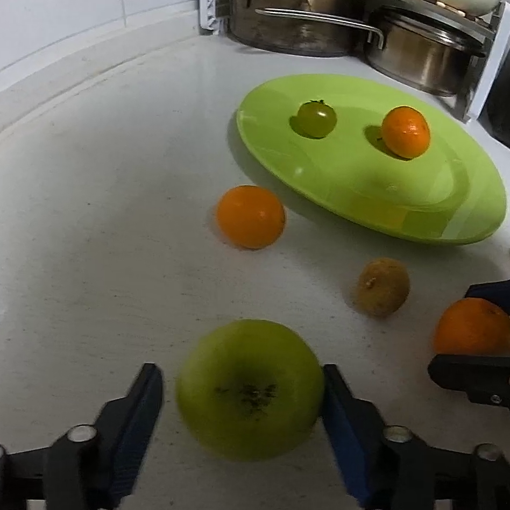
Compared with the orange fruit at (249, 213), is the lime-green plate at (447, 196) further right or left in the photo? right
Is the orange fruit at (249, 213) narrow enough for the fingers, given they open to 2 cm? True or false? false
